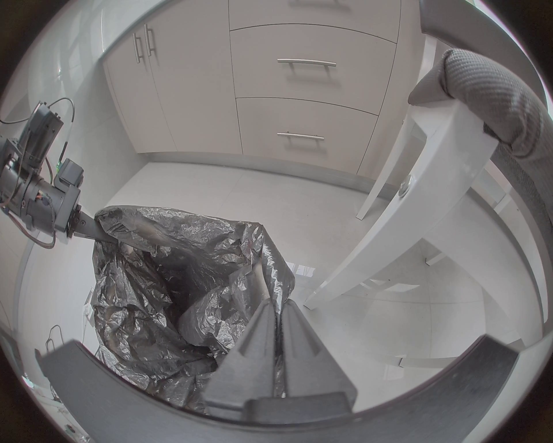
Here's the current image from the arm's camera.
depth from camera for the spot at pixel (325, 204)
Answer:
About 0.559 m
Tell me if the spot at pixel (356, 215) is beyond 0.2 m from the camera.
Answer:
Yes
Which has the larger distance to the camera, the spot at pixel (259, 94) or the spot at pixel (152, 150)?
Answer:
The spot at pixel (152, 150)
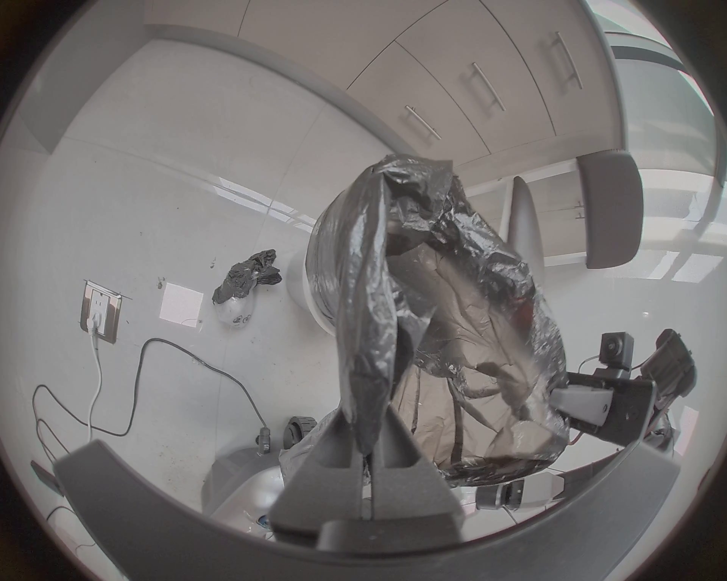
depth from camera for the spot at pixel (295, 269)
Answer:
About 0.477 m
Tell me if the spot at pixel (520, 192) is beyond 0.2 m from the camera.
Answer:
Yes
Which has the larger distance to the camera, the spot at pixel (270, 216) or the spot at pixel (332, 172)?
Answer:
The spot at pixel (332, 172)
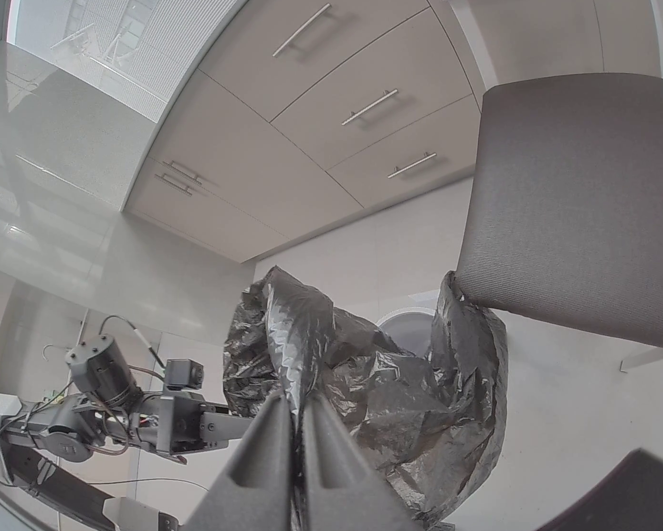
depth from camera for the spot at pixel (78, 332)
Answer:
About 1.452 m
Tell me if the spot at pixel (357, 294) is beyond 0.5 m from the camera.
Answer:
Yes
Which has the larger distance to the camera, the spot at pixel (156, 173) or the spot at pixel (350, 267)?
Answer:
The spot at pixel (350, 267)
